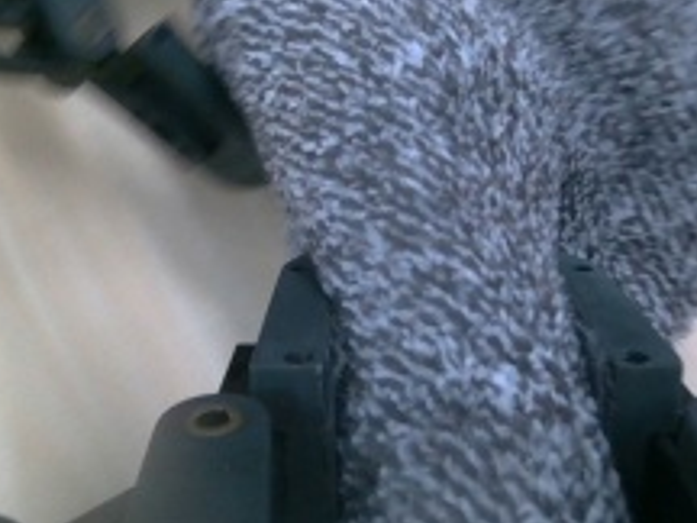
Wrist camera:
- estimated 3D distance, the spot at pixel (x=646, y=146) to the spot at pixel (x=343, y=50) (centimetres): 4.5
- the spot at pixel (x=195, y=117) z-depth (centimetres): 11.9
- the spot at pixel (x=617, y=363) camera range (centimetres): 7.2
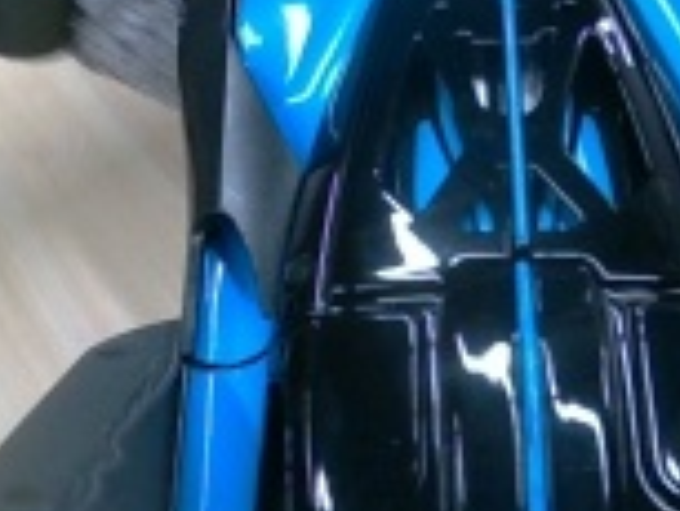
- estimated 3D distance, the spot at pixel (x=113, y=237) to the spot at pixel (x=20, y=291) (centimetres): 2.7
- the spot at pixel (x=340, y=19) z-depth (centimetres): 8.9
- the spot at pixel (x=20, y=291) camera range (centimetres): 25.5
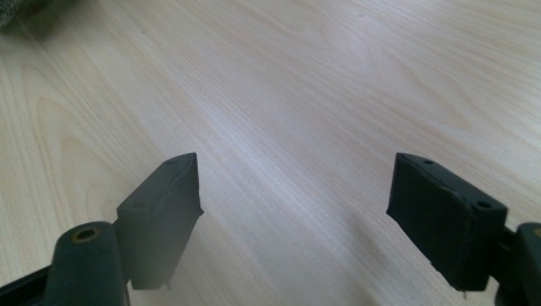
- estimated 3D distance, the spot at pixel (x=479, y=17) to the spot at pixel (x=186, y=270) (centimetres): 25.2
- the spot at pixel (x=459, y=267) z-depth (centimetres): 6.8
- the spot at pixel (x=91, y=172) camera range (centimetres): 14.2
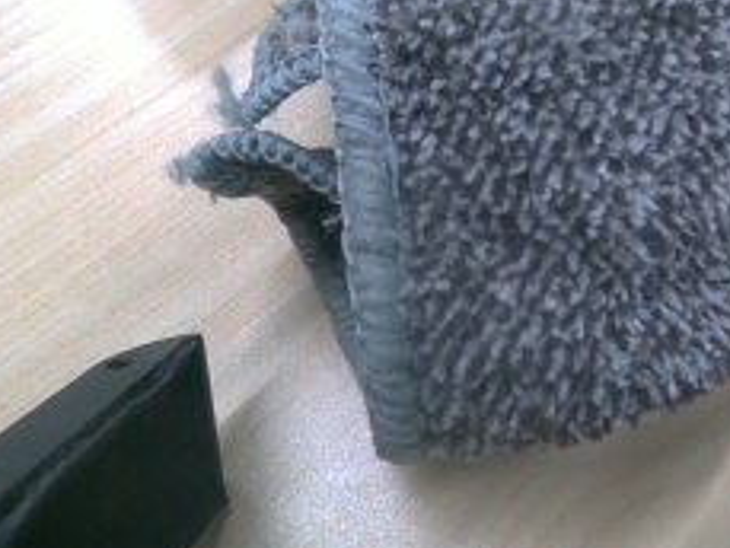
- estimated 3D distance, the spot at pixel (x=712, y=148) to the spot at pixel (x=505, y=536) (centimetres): 5.8
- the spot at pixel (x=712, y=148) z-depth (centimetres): 7.4
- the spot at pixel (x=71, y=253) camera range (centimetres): 12.6
